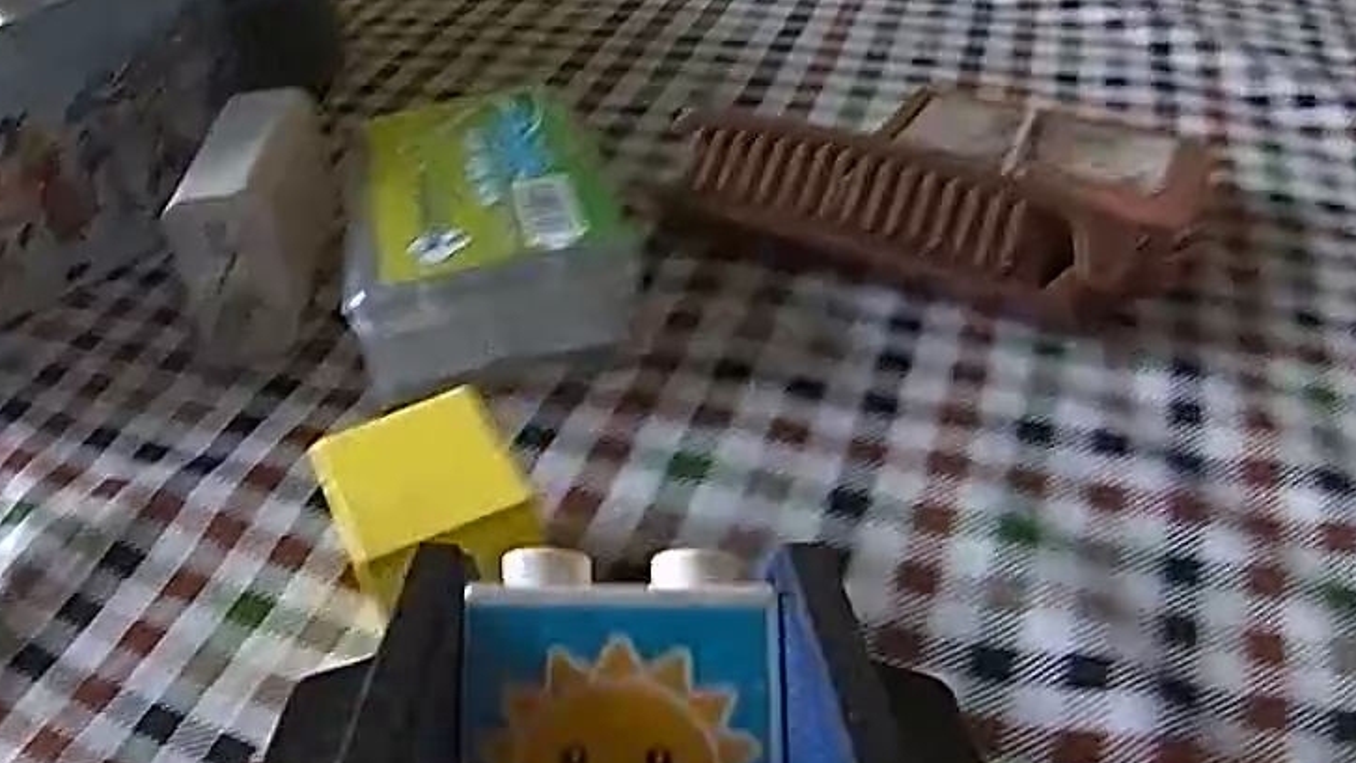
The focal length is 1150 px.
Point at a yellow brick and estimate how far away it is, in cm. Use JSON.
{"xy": [416, 474], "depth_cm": 15.2}
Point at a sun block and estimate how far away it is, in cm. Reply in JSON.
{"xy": [623, 719], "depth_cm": 10.2}
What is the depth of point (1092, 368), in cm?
19.6
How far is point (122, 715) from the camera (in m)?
0.152
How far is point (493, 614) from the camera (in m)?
0.107
